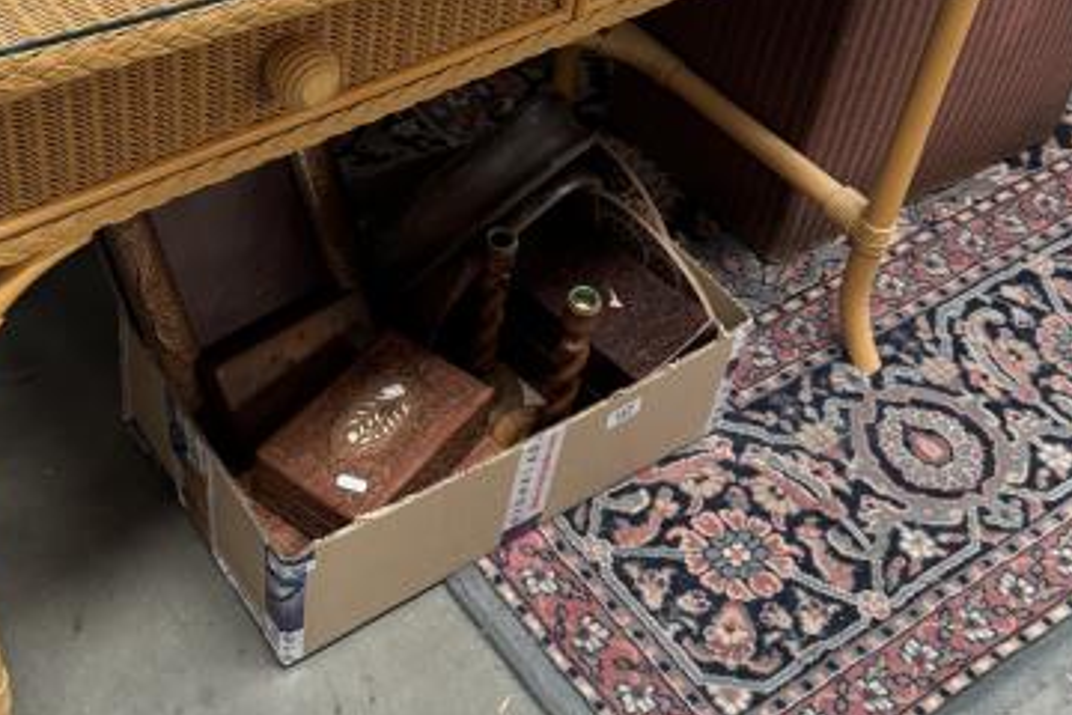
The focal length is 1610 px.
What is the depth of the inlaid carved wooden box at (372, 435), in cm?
142.8
